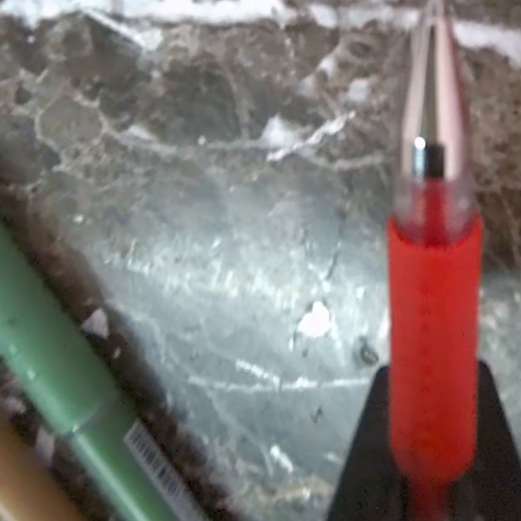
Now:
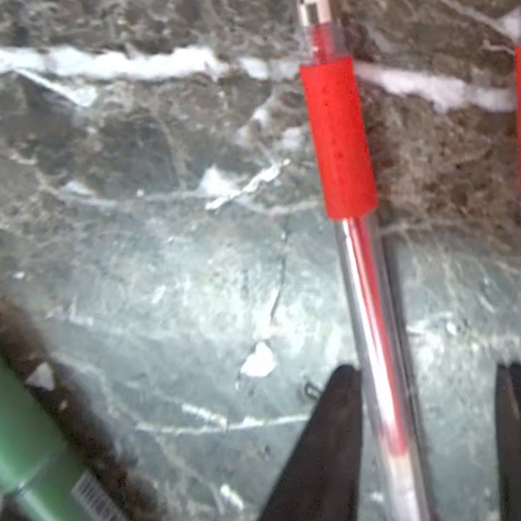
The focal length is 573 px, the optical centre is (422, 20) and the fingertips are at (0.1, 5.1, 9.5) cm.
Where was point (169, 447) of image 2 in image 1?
[220, 403]
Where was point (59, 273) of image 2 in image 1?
[118, 218]
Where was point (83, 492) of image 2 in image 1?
[134, 441]
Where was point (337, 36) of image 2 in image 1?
out of view
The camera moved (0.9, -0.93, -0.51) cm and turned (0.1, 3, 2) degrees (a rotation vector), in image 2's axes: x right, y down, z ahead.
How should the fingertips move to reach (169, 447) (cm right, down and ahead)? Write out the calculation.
Same point in image 1: (220, 403)
Lens distortion: small
Without the rotation = (220, 403) rotated by (-0.1, -3, -2) degrees = (199, 419)
Parallax in x = 199 - 169 = 30 px
Pixels from centre = 199 - 422 = -223 px
Depth = (focal length · move right - pixels from centre · move ahead) / parallax = (573 · 0.9 - (-223) · (-0.51)) / 30 = (515.7 - 113.73) / 30 = 401.97 / 30 = 13.4 cm
Right of the camera ≈ -6.0 cm
Down from the camera ≈ 9.4 cm
Offset = (right, down, depth) - fingertips = (-6.0, 9.4, 13.4) - (0.1, 5.1, 9.5) = (-6.1, 4.3, 3.9) cm
Between the fingers? no
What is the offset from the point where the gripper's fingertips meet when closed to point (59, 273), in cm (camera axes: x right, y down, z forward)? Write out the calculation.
Same point in image 1: (118, 218)
Lens distortion: small, but non-square pixels can throw off triangulation
Depth by eye ≈ 12.9 cm
Right of the camera ≈ -8.2 cm
Down from the camera ≈ 5.3 cm
Offset = (right, down, depth) - fingertips = (-8.2, 5.3, 12.9) - (0.1, 5.1, 9.5) = (-8.3, 0.2, 3.4) cm
Between the fingers? no
